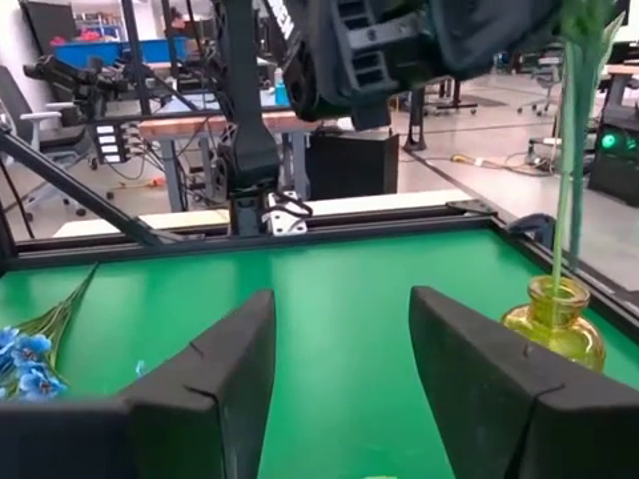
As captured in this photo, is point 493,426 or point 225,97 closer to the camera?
point 493,426

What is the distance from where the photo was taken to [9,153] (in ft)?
1.760

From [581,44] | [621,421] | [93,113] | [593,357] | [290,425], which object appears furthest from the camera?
[93,113]

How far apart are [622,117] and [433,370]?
377.8 centimetres

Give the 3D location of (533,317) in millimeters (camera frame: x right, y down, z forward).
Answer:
(137, 50, 285)

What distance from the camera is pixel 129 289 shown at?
537 millimetres

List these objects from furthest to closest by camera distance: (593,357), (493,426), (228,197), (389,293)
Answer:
(228,197), (389,293), (593,357), (493,426)

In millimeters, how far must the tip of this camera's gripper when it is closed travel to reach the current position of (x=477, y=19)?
189

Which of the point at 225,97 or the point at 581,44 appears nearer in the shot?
the point at 581,44

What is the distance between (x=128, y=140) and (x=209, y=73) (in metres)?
1.575

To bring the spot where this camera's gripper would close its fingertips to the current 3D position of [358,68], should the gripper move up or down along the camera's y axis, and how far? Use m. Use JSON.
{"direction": "up", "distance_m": 0.108}

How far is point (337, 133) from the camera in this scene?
8.374ft

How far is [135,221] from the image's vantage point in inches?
23.77

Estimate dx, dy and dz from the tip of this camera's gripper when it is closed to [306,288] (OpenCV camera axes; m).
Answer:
(-0.020, 0.041, 0.419)

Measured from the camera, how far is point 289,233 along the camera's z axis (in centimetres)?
63.6

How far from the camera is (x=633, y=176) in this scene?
116.65 inches

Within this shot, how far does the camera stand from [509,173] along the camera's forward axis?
3.665m

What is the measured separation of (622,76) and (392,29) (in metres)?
3.806

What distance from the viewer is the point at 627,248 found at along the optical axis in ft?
8.034

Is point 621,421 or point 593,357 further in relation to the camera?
point 593,357

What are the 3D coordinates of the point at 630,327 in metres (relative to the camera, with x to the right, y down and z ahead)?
(0.296, 0.085, 0.429)

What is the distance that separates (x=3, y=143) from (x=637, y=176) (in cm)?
346.2

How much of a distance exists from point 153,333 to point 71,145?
3416mm

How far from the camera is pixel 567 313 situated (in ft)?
0.891

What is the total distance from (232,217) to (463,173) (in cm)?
342.5

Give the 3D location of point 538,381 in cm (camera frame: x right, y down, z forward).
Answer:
(3.1, 2.0, 6.3)

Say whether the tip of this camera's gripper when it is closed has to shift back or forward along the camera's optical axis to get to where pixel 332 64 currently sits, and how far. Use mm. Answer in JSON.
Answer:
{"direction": "forward", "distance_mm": 122}
